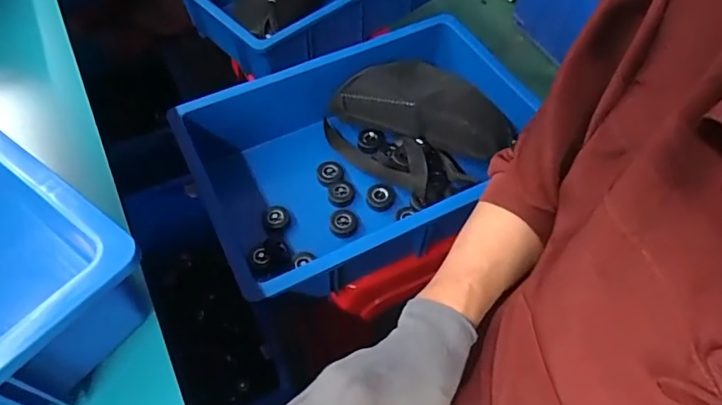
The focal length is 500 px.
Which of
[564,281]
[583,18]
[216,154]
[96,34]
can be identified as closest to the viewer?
[564,281]

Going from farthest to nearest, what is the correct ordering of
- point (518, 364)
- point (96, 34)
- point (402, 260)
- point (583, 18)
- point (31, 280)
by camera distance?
1. point (583, 18)
2. point (96, 34)
3. point (402, 260)
4. point (31, 280)
5. point (518, 364)

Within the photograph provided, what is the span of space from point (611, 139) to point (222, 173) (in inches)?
22.87

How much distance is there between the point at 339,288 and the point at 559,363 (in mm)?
381

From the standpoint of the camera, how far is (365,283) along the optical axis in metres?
0.642

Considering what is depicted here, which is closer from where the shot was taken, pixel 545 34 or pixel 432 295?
pixel 432 295

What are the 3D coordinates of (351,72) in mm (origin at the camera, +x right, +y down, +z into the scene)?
(-15, -190, 738)

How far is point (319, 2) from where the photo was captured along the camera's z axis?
36.26 inches

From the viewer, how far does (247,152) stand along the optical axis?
2.452ft

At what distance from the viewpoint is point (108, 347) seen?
326 mm

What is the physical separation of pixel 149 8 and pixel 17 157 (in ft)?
2.697

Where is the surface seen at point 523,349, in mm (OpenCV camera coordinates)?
(105, 96, 324)

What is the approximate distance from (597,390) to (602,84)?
16.6 centimetres

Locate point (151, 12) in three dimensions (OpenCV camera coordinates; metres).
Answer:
(-0.437, -0.393, 1.034)

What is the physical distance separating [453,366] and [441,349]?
1.3 centimetres

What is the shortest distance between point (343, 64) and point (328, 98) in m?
0.058

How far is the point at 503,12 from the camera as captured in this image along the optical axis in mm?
1750

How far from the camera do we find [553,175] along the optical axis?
34.6cm

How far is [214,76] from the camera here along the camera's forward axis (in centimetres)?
129.3

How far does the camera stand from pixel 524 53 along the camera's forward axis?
1495 mm

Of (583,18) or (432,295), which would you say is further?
(583,18)

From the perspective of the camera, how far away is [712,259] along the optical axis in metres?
0.203

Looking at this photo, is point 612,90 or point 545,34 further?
point 545,34
